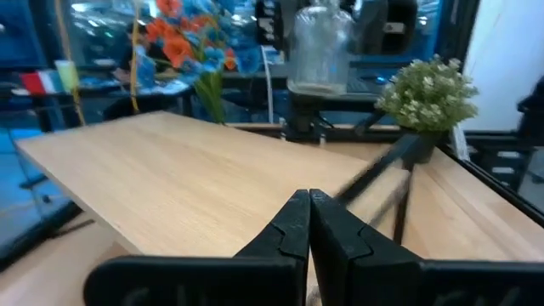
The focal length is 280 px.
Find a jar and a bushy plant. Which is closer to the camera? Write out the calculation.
Jar: pixel (324, 22), depth ≈ 27.9 cm
Bushy plant: pixel (429, 90), depth ≈ 53.1 cm
Comparison: 27.9 < 53.1
Closer to the camera: jar
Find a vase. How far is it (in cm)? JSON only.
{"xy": [431, 137], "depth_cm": 58.0}
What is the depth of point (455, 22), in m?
0.623
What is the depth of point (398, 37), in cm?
32.8
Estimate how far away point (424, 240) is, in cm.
37.7
